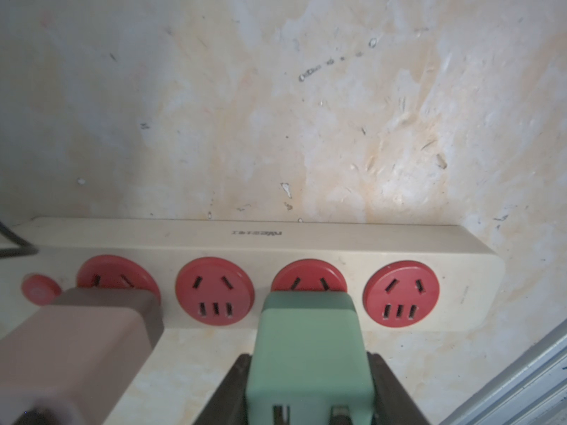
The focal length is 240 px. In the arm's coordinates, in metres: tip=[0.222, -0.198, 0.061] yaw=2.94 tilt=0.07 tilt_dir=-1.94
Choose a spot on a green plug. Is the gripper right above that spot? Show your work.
Green plug: at (309, 342)
Where the gripper would land: (301, 277)
Gap right in the picture ≈ 0.002 m
Gap up in the picture ≈ 0.016 m (measured parallel to the ground, though from here the point appears below the landing spot)
Picture right, in the arm's axes = (cos(yaw), sin(yaw)) = (cos(2.94), sin(2.94)) = (-0.980, 0.200)
Picture up, in the arm's axes = (-sin(yaw), cos(yaw)) = (-0.200, -0.980)
Move = gap right × picture right + gap up × picture up = 0.002 × (-0.980, 0.200) + 0.016 × (-0.200, -0.980) = (-0.005, -0.015) m
Goal = tip + move = (0.222, -0.198) + (-0.005, -0.015) = (0.217, -0.213) m
Distance to move = √((-0.005)² + (-0.015)²) = 0.016 m
Lined up (within 0.02 m)? 0.016 < 0.02, so yes
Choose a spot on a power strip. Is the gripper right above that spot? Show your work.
Power strip: at (321, 243)
Where the gripper would land: (301, 277)
Gap right in the picture ≈ 0.009 m
Gap up in the picture ≈ 0.034 m
Picture right, in the arm's axes = (cos(yaw), sin(yaw)) = (cos(2.94), sin(2.94)) = (-0.980, 0.200)
Picture up, in the arm's axes = (-sin(yaw), cos(yaw)) = (-0.200, -0.980)
Move = gap right × picture right + gap up × picture up = 0.009 × (-0.980, 0.200) + 0.034 × (-0.200, -0.980) = (-0.016, -0.032) m
Goal = tip + move = (0.222, -0.198) + (-0.016, -0.032) = (0.206, -0.230) m
Distance to move = √((-0.016)² + (-0.032)²) = 0.036 m
Lined up (within 0.02 m)? 0.036 ≥ 0.02, so no
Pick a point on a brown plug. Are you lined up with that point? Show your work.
Brown plug: at (75, 338)
Where the gripper would land: (301, 277)
Gap right in the picture ≈ -0.082 m
Gap up in the picture ≈ 0.016 m (measured parallel to the ground, though from here the point appears below the landing spot)
Picture right, in the arm's axes = (cos(yaw), sin(yaw)) = (cos(2.94), sin(2.94)) = (-0.980, 0.200)
Picture up, in the arm's axes = (-sin(yaw), cos(yaw)) = (-0.200, -0.980)
Move = gap right × picture right + gap up × picture up = -0.082 × (-0.980, 0.200) + 0.016 × (-0.200, -0.980) = (0.077, -0.032) m
Goal = tip + move = (0.222, -0.198) + (0.077, -0.032) = (0.299, -0.230) m
Distance to move = √(0.077² + (-0.032)²) = 0.083 m
Lined up (within 0.02 m)? 0.083 ≥ 0.02, so no
